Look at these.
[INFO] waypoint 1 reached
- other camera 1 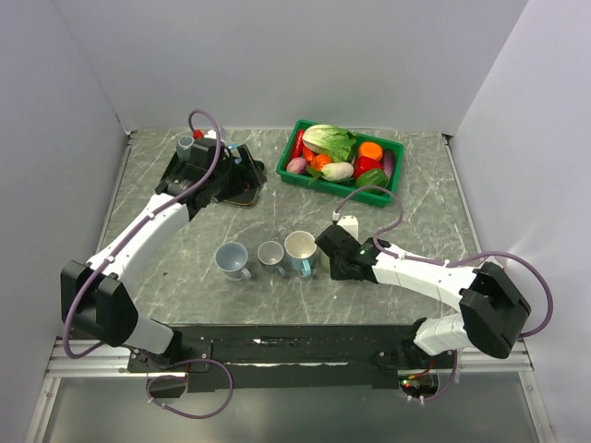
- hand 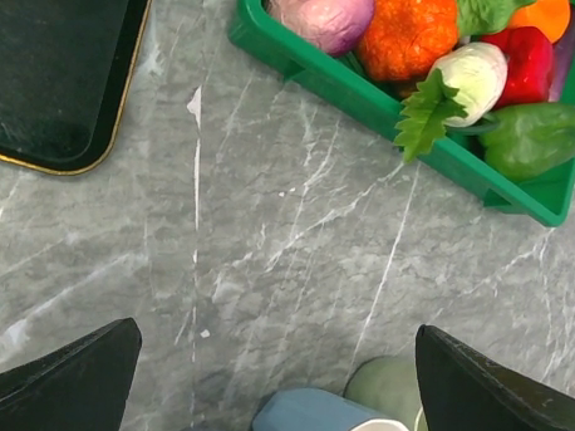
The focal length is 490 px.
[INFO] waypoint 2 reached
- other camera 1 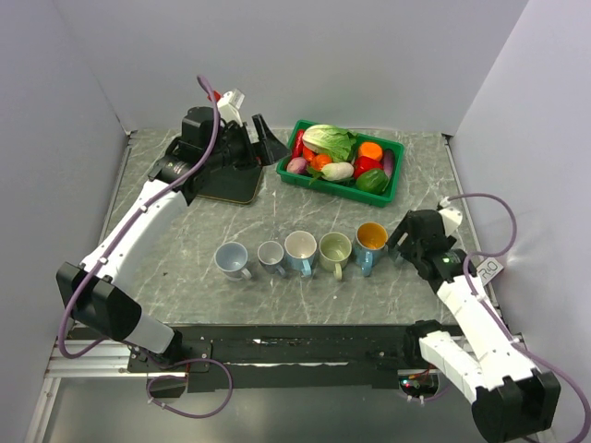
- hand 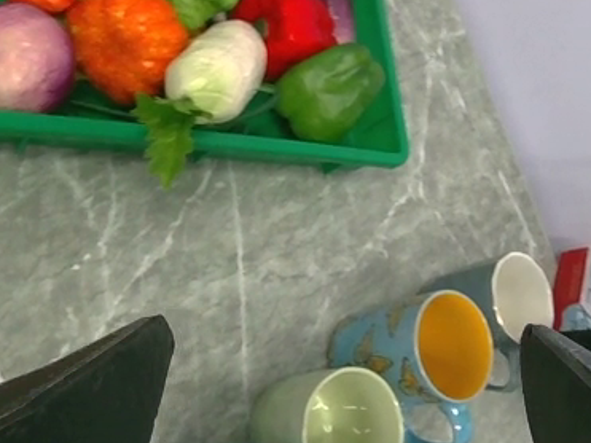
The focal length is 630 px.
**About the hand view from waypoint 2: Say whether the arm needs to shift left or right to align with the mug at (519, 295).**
Right

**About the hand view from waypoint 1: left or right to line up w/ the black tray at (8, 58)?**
Left

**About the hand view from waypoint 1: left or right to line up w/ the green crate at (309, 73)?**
Right

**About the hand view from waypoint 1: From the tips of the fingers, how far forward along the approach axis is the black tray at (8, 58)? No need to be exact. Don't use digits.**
Eight inches

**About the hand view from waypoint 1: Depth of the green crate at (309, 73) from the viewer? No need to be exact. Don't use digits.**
Fourteen inches

